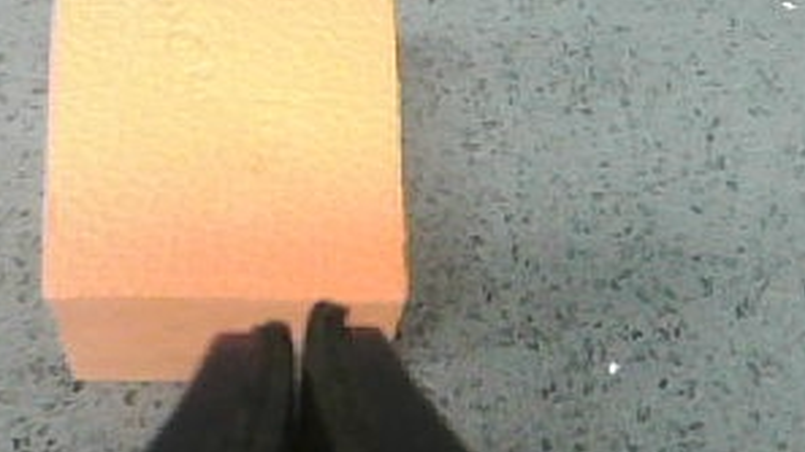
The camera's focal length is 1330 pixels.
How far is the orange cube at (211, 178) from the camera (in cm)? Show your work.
True span ≈ 5.9 cm
Endpoints: (44, 178), (402, 178)
Span in pixels = 402 - 44 = 358 px
Distance = focal length · true span / span in pixels = 1330 · 5.9 / 358 = 21.9 cm
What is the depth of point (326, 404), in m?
0.102
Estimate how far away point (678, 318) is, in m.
0.279
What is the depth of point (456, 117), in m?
0.294
